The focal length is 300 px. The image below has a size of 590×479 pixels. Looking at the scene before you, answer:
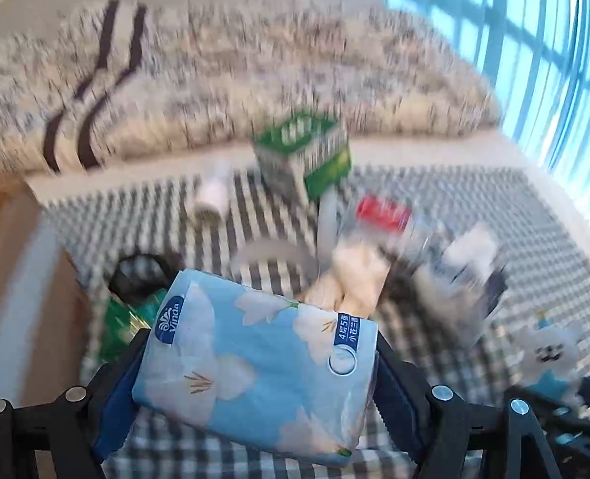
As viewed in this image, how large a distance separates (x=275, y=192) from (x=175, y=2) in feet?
2.771

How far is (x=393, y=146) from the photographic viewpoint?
0.501 meters

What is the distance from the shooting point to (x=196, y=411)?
0.238 feet

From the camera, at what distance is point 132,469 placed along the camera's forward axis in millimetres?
148

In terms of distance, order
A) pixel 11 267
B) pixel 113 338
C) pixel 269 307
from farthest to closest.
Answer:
1. pixel 113 338
2. pixel 11 267
3. pixel 269 307

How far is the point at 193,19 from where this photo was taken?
2.273 ft

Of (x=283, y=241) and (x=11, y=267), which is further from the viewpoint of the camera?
(x=283, y=241)

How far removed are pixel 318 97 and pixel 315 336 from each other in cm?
47.7

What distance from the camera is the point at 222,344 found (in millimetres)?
84

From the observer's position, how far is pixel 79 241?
31.3 cm

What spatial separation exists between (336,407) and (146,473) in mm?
180

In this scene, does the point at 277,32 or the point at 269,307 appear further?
the point at 277,32

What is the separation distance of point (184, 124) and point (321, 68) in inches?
12.88

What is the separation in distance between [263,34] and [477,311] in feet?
2.520

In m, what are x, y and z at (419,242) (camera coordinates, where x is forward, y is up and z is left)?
(0.265, -0.002, -0.116)

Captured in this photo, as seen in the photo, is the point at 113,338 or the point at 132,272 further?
the point at 132,272

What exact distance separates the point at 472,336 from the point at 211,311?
8.28 inches

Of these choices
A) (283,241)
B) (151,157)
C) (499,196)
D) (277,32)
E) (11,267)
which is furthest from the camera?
(277,32)

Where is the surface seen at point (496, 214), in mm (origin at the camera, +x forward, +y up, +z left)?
(384, 41, -309)

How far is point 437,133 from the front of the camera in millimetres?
533

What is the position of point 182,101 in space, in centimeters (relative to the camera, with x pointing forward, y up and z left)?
(47.5, 25.2, 19.4)

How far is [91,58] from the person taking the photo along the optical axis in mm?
531

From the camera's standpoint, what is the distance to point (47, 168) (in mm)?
431
